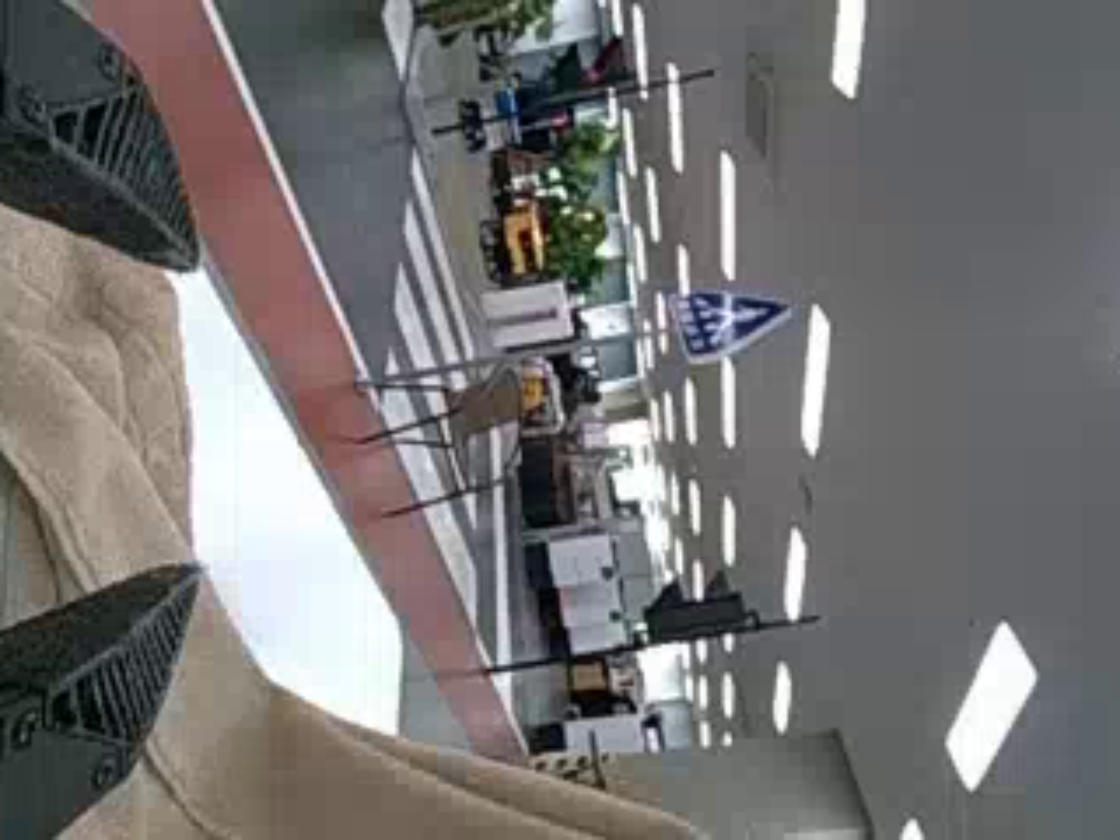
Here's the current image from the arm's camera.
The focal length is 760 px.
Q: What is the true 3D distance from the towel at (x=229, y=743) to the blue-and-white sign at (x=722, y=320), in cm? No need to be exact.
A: 322 cm
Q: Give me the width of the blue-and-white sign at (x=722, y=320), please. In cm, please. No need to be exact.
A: 42 cm
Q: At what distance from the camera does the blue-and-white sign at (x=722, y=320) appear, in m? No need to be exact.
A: 3.37 m
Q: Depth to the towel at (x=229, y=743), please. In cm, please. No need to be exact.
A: 45 cm
